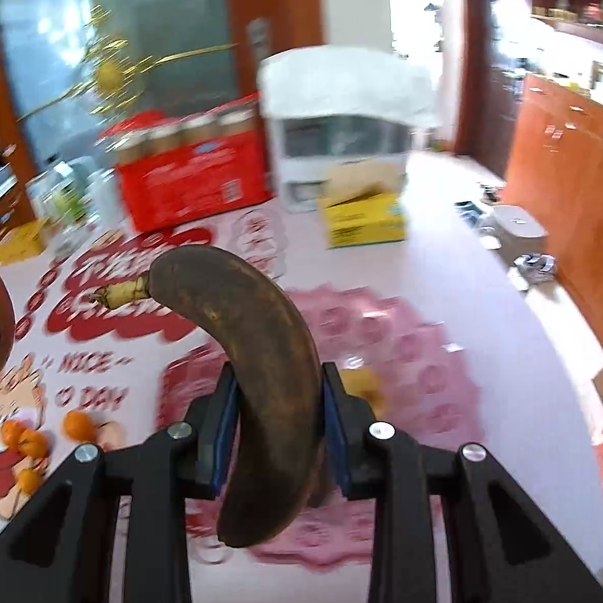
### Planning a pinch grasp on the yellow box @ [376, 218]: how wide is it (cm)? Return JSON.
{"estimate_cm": 7.6}

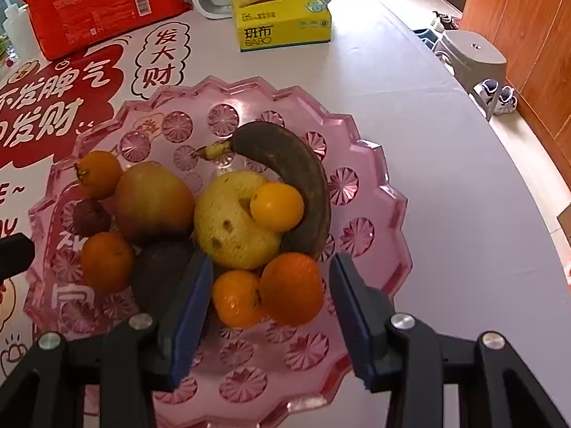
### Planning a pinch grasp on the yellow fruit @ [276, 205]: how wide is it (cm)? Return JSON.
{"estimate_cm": 3.5}

